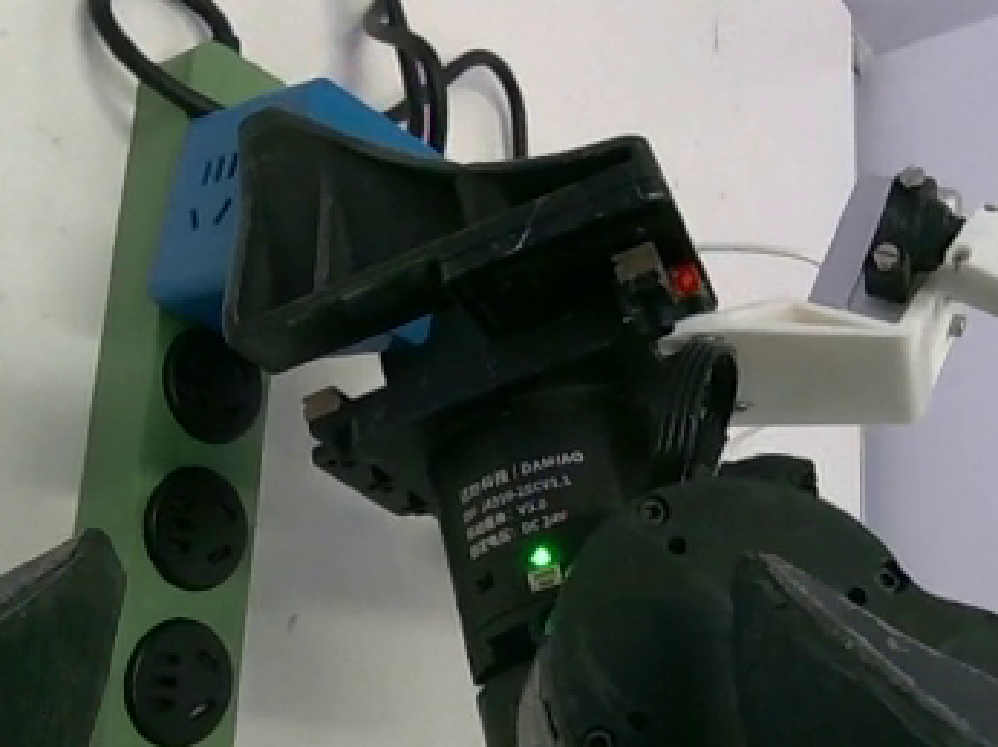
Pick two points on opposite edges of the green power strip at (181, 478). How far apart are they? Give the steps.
Physical size: about 5.2 cm
Edge pixels: (84, 469), (256, 486)
Apparent size = sqrt((256 - 84)^2 + (486 - 469)^2) = 173 px
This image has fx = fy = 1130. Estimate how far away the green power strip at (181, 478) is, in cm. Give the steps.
Depth = focal length * physical size / apparent size = 1130 * 5.2 / 173 = 34.0 cm
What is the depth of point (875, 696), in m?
0.097
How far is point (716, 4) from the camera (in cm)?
73.4
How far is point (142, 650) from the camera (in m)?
0.316
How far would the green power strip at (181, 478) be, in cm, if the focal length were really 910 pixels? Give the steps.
Depth = focal length * physical size / apparent size = 910 * 5.2 / 173 = 27.4 cm
